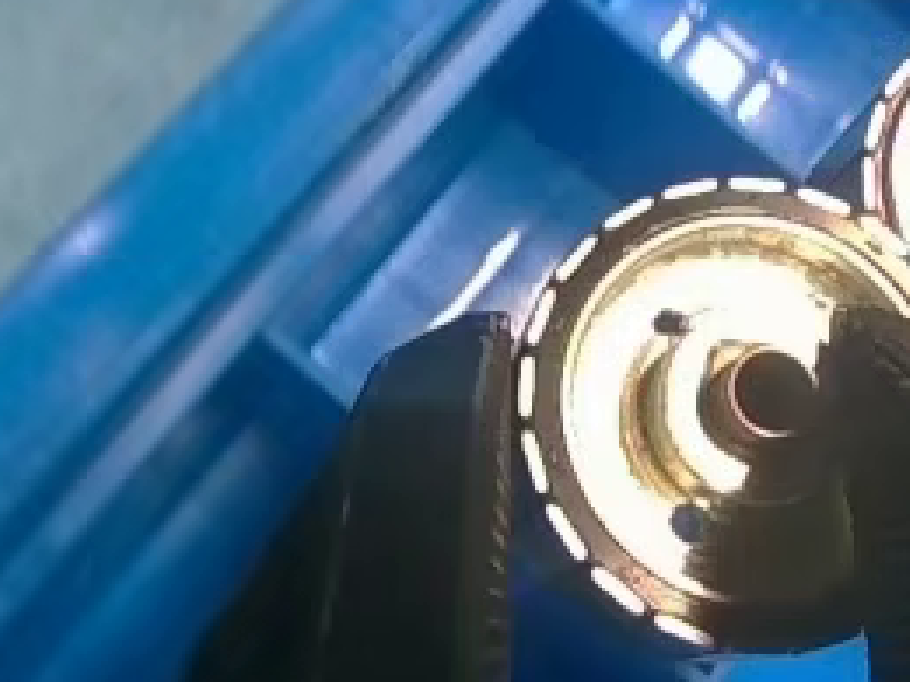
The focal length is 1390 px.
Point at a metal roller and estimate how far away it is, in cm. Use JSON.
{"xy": [670, 337], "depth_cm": 10.9}
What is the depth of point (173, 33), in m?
0.19
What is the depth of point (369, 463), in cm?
7.9
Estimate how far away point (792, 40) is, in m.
0.21
